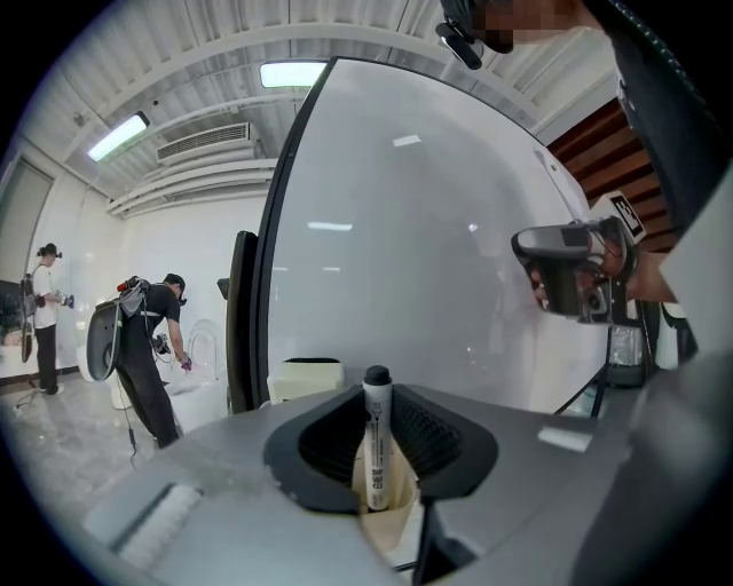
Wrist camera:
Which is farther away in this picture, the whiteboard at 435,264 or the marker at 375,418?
The whiteboard.
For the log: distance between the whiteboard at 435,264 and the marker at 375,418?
173 millimeters.
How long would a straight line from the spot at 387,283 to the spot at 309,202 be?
125 millimeters.
